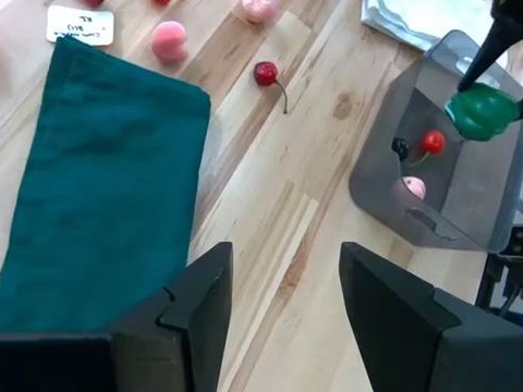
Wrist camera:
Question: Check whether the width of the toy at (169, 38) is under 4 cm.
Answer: Yes.

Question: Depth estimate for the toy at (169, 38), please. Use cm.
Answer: 29.4 cm.

